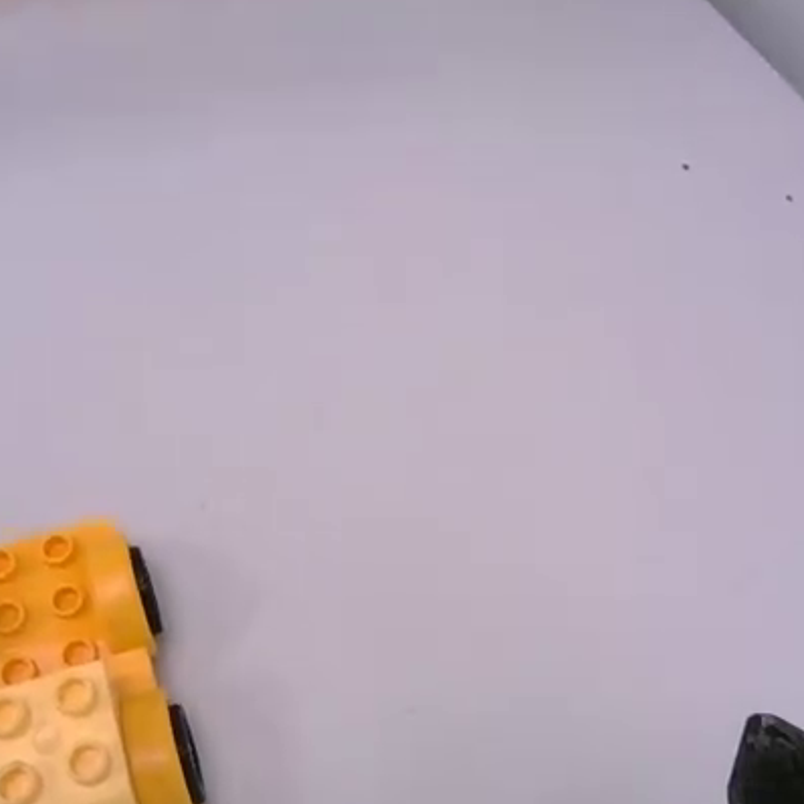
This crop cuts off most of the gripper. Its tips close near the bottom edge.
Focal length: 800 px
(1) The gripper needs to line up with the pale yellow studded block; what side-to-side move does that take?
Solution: Left 65 mm
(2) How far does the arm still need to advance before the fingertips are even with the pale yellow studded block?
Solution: About 59 mm
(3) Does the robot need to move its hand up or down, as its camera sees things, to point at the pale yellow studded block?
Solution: Down
